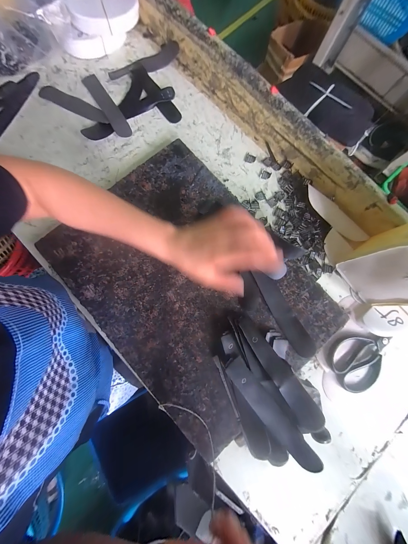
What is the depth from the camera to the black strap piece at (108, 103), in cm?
42.4
